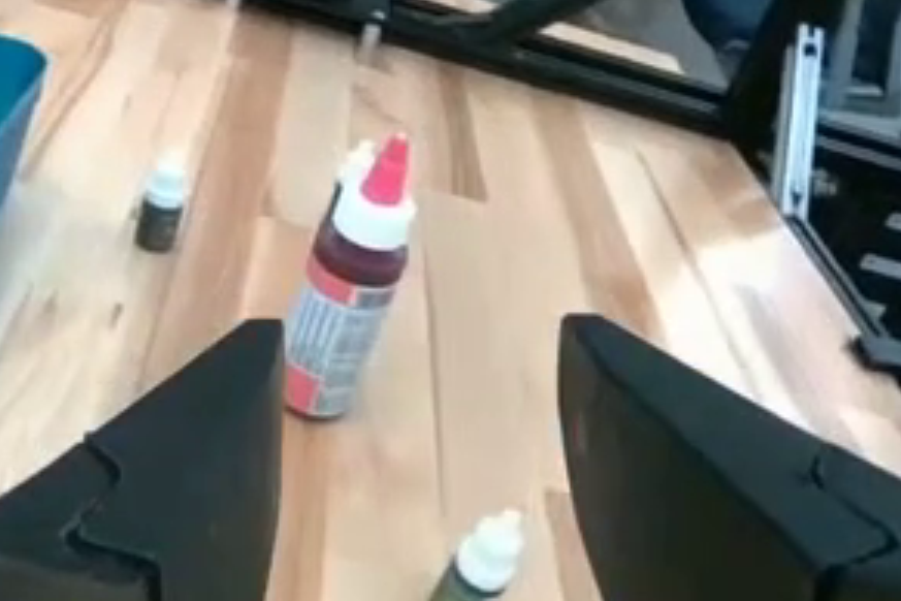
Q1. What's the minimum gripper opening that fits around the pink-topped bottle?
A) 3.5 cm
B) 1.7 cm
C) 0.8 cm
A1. A)

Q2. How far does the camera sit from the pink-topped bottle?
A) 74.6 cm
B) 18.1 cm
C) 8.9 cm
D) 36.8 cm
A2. D)

